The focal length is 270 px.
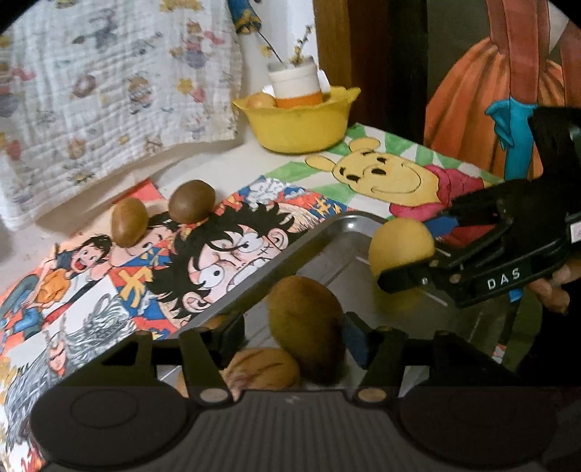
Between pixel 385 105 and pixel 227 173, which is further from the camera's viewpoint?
pixel 385 105

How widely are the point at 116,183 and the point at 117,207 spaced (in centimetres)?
8.3

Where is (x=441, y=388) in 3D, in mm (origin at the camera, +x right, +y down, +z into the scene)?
(39, 36, 56)

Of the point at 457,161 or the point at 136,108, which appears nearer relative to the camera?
the point at 136,108

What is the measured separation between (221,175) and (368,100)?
365mm

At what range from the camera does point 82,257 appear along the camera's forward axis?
304 millimetres

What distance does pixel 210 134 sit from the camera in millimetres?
416

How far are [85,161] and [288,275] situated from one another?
0.33 meters

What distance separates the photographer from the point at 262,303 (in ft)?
0.76

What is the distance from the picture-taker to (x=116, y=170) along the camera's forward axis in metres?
0.33

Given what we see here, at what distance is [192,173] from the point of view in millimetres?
440

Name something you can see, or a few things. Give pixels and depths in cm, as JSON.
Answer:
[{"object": "pale brown fruit", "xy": [263, 366], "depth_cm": 14.3}, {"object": "tray", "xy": [326, 231], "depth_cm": 27.6}]

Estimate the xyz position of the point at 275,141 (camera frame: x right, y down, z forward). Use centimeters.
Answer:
(-3.0, -18.0, 41.2)

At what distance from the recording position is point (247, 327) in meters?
0.21

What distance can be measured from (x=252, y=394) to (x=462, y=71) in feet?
2.31

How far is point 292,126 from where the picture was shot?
37.8cm

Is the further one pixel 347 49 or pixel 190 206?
pixel 347 49

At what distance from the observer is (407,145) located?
43.3 cm
